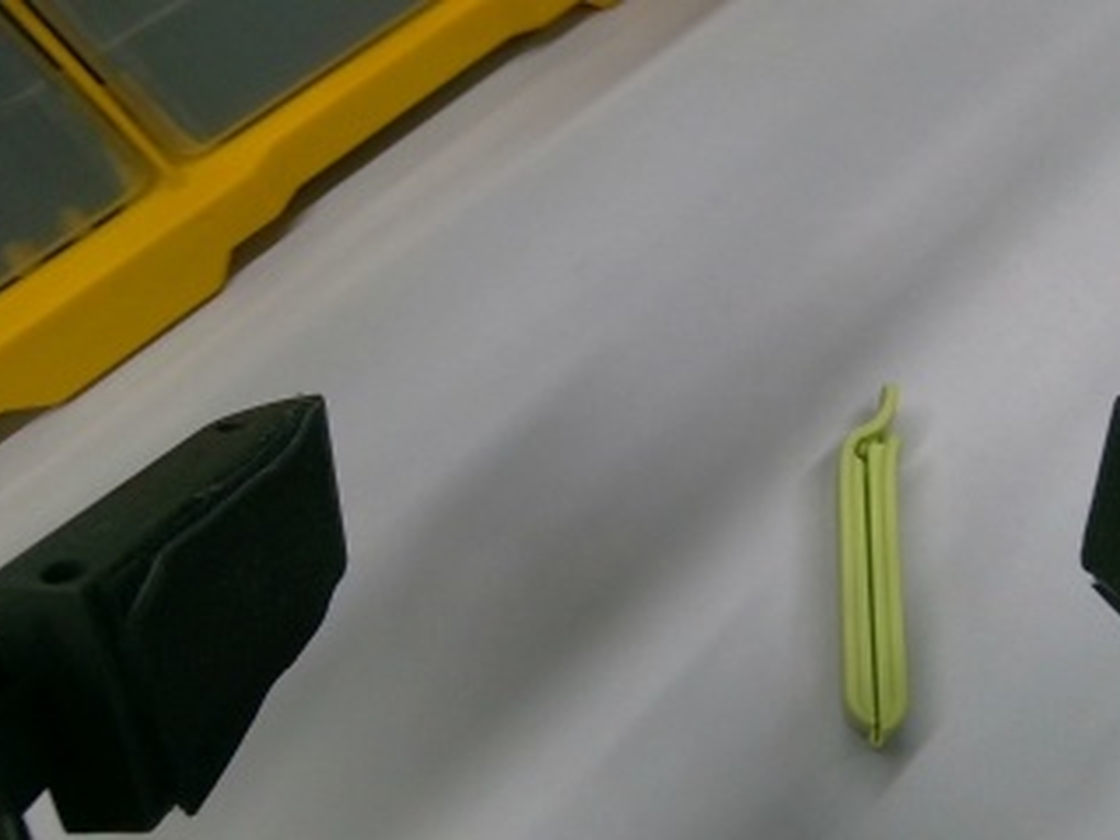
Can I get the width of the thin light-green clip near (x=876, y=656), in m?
about 0.010 m

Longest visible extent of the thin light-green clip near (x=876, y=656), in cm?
about 6.0 cm

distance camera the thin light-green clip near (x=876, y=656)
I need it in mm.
about 132 mm

